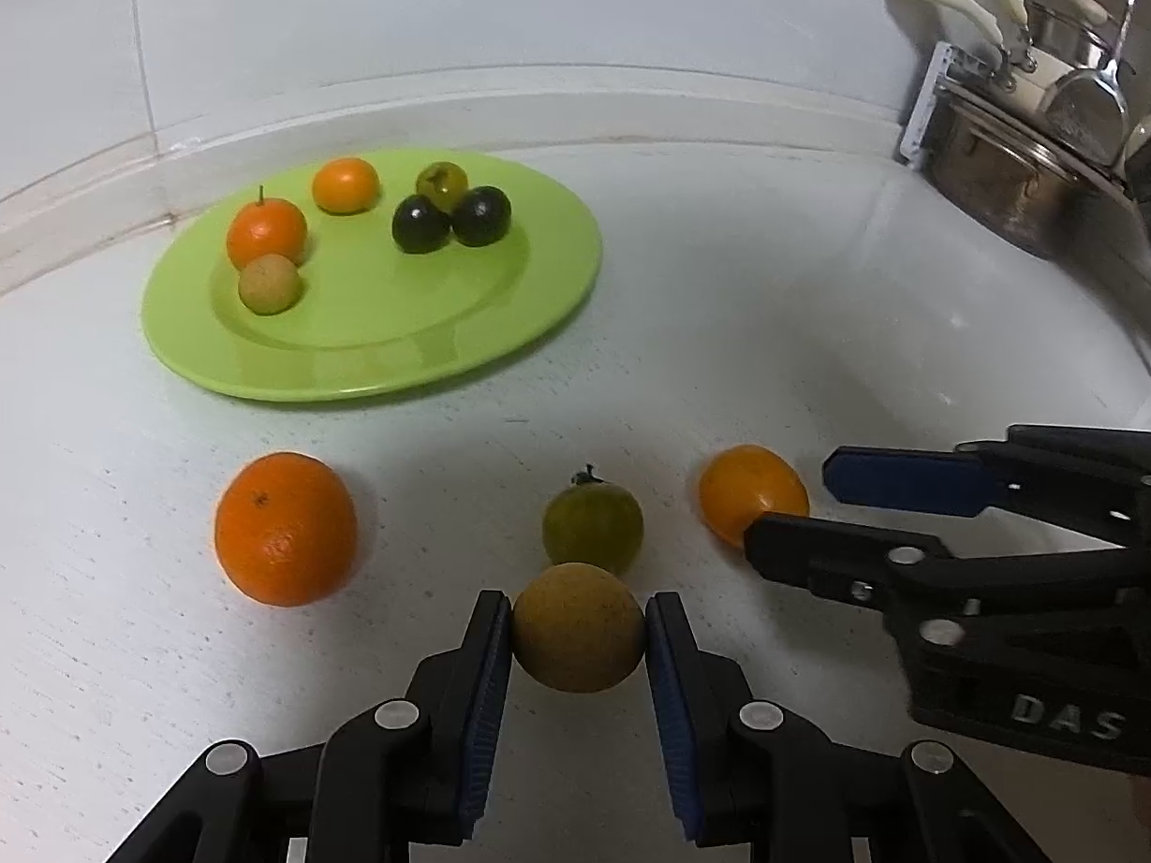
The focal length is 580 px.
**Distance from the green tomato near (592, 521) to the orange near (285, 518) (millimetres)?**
78 millimetres

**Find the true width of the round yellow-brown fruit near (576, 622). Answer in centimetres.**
2.6 centimetres

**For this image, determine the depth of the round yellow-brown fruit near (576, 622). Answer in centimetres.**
10.7 centimetres

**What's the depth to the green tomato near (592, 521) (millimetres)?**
149 millimetres

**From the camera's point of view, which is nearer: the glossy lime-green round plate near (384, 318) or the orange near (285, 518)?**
the orange

